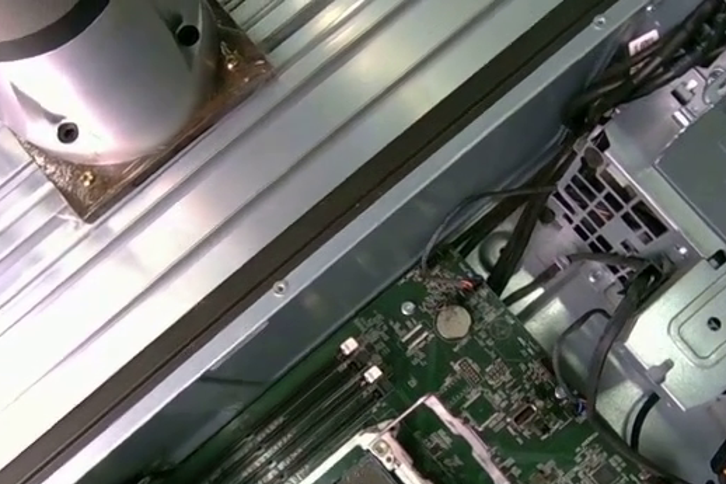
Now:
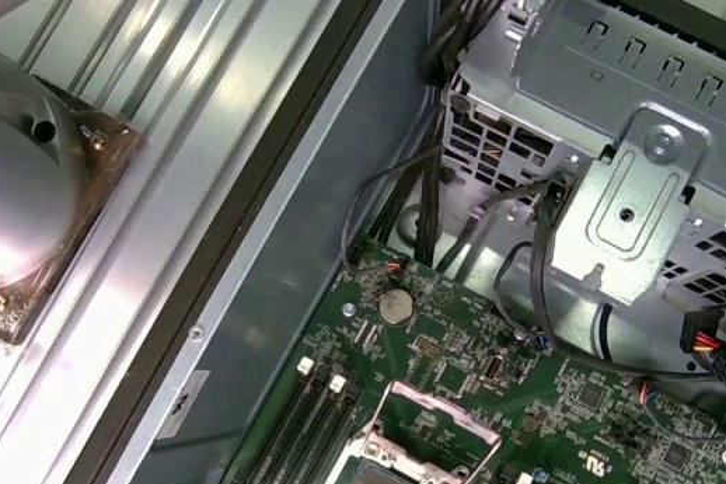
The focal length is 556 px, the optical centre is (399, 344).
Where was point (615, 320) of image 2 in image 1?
[655, 414]
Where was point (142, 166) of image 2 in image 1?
[263, 100]
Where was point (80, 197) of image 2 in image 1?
[197, 108]
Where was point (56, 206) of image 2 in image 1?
[172, 109]
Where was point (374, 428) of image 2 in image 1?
[391, 429]
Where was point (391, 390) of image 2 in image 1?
[424, 402]
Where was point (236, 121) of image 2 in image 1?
[363, 92]
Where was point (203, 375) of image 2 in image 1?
[263, 325]
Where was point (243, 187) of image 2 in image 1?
[374, 167]
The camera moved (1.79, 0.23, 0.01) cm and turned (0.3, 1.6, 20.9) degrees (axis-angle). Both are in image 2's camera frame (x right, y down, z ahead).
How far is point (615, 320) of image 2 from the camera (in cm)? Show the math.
In image 1: (655, 414)
Lens distortion: small
Without the rotation = (655, 414) rotated by (-0.3, -1.6, -20.9) degrees = (645, 324)
Parallax in x = 645 - 615 = 30 px
Pixels from centre = 645 - 399 = 246 px
Depth = (focal length * move right - pixels from centre * move ahead) / parallax = (556 * 1.79 - 246 * 0.01) / 30 = (995.24 - 2.46) / 30 = 992.78 / 30 = 33.1 cm
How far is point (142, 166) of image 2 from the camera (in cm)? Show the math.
In image 1: (263, 100)
Lens distortion: small
Without the rotation = (263, 100) rotated by (-0.3, -1.6, -20.9) degrees = (169, 169)
Parallax in x = 169 - 142 = 27 px
Pixels from centre = 169 - 399 = -230 px
Depth = (focal length * move right - pixels from centre * move ahead) / parallax = (556 * 1.79 - (-230) * 0.01) / 27 = (995.24 - (-2.3)) / 27 = 997.54 / 27 = 36.9 cm
